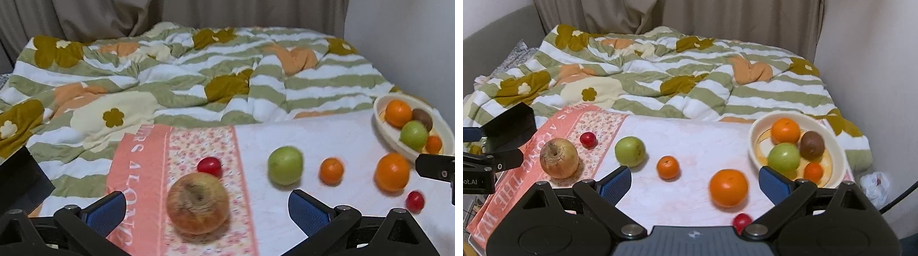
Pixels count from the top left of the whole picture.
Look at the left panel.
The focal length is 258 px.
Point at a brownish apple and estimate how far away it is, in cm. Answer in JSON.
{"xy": [198, 203], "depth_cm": 26.7}
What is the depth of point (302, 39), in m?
1.172
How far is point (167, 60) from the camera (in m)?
1.054
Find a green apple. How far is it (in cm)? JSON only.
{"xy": [286, 165], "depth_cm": 31.8}
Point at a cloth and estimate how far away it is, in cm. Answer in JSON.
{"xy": [276, 221], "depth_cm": 30.2}
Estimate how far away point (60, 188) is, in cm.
58.5
